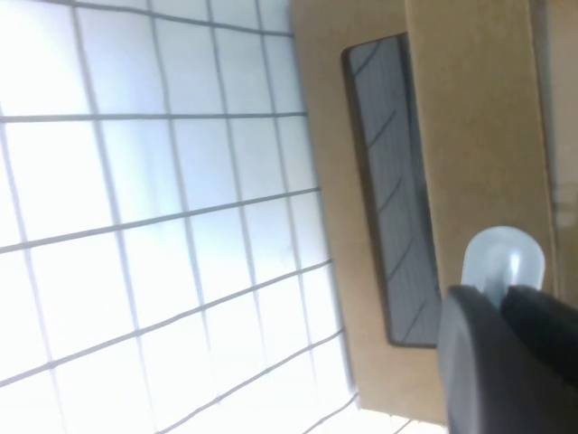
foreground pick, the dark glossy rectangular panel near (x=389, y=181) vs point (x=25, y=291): Point (x=25, y=291)
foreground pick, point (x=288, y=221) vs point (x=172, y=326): Point (x=172, y=326)
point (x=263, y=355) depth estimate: 12.3in
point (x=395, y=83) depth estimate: 12.3in
